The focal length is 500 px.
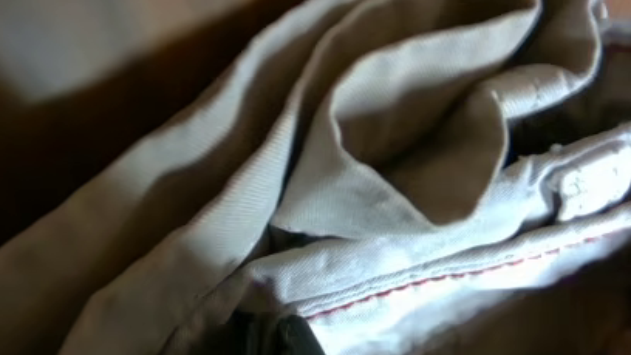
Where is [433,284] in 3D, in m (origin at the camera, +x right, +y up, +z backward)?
(0.027, -0.025, -0.122)

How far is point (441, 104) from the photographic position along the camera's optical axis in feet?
0.38

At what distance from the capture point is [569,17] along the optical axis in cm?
12.9

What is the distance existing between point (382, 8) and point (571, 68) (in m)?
0.05

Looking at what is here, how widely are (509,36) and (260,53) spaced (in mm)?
62

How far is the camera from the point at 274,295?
0.10 meters

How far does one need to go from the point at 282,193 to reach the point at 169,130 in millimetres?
26

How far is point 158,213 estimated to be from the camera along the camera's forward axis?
8.8 cm

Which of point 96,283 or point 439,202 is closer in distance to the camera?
point 96,283

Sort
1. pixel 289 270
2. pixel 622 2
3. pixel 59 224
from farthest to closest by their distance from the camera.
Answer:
pixel 622 2 → pixel 289 270 → pixel 59 224

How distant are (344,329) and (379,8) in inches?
2.70

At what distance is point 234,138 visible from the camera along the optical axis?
0.302 ft

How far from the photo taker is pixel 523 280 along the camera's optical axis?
137mm

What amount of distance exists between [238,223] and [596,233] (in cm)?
9.9

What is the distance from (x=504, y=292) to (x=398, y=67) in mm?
72

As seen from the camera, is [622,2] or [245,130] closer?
[245,130]

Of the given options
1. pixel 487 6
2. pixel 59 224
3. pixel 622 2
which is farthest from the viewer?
pixel 622 2

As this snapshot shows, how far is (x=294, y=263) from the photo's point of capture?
0.324ft

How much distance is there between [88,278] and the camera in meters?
0.08

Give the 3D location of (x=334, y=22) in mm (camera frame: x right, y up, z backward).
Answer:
(4, 31, -100)

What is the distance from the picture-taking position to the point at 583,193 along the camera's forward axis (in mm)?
131

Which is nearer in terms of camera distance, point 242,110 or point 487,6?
point 242,110

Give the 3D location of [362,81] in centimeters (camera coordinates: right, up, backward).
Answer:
(0.9, 1.9, -9.8)
